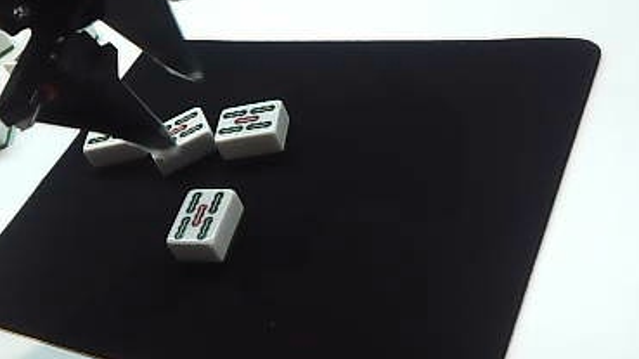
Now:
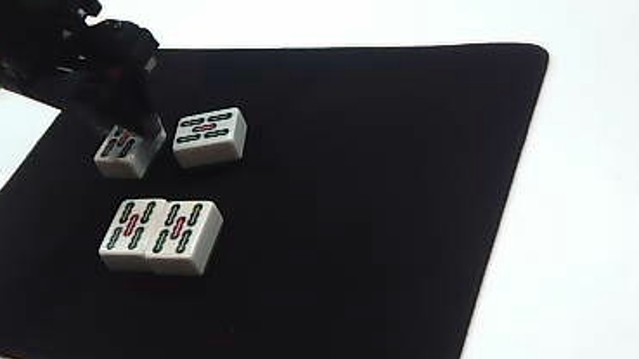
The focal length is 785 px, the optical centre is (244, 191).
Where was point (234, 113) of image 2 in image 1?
[277, 105]
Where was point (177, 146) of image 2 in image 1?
[219, 138]
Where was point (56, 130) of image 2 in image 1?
hidden
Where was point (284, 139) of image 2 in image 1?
[327, 132]
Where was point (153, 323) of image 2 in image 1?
[192, 313]
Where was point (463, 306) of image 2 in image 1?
[508, 304]
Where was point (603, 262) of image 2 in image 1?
out of view
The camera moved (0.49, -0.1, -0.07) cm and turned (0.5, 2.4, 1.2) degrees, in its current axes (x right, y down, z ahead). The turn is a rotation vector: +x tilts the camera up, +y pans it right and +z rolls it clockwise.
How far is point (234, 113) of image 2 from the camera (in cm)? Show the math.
Same point in image 1: (277, 105)
Lens distortion: small
Corrected for the turn = (277, 105) rotated by (-0.5, -2.4, -1.2) degrees = (242, 112)
Shift in x = 242 - 234 = 8 px, too small to triangulate
Depth: about 52.5 cm
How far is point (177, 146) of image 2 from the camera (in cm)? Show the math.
Same point in image 1: (219, 138)
Lens distortion: small
Corrected for the turn = (219, 138) rotated by (-0.5, -2.4, -1.2) degrees = (185, 146)
Shift in x = 185 - 177 = 8 px, too small to triangulate
Depth: about 52.6 cm
